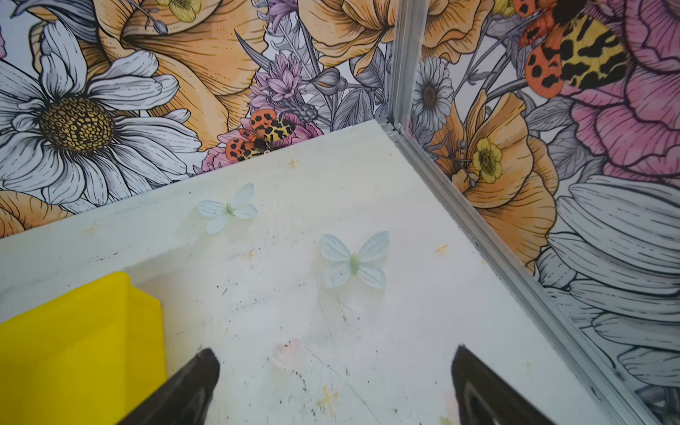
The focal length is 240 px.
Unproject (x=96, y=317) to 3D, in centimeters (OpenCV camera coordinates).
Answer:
(-31.2, 11.6, 31.2)

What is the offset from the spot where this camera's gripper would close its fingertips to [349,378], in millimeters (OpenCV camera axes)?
(19, 111, 170)

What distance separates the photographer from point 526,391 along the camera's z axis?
243 millimetres

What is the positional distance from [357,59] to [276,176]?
257 millimetres

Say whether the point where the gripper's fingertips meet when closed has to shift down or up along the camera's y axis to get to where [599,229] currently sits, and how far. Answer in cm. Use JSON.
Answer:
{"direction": "up", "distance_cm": 4.4}

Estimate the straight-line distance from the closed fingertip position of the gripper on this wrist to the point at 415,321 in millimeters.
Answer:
229

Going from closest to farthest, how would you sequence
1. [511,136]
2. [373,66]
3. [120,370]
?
[120,370] → [511,136] → [373,66]

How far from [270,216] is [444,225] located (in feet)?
0.910

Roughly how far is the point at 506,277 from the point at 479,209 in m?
0.126

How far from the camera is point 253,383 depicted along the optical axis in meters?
0.271

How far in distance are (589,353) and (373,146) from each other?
410 millimetres

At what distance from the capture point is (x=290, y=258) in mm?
355

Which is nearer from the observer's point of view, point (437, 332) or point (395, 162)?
point (437, 332)

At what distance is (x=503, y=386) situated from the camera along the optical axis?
6.9cm

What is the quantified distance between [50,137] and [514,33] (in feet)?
2.209

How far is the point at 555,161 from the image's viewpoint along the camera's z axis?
0.902 feet

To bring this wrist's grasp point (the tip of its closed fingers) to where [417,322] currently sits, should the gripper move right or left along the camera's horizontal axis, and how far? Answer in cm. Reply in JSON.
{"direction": "right", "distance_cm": 10.3}

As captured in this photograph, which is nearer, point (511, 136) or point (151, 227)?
point (511, 136)

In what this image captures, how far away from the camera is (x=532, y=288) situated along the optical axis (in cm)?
32.6

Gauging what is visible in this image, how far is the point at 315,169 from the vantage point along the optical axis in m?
0.452

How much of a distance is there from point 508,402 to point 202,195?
48.8 centimetres

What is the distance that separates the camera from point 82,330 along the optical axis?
1.019 ft

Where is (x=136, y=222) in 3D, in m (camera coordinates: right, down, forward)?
(-0.351, -0.002, 0.424)

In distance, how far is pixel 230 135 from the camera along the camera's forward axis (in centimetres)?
47.0

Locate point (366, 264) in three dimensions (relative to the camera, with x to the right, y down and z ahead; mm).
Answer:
(47, 55, 337)

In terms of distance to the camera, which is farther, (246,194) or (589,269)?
(246,194)

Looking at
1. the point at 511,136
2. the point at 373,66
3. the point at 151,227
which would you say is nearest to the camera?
the point at 511,136
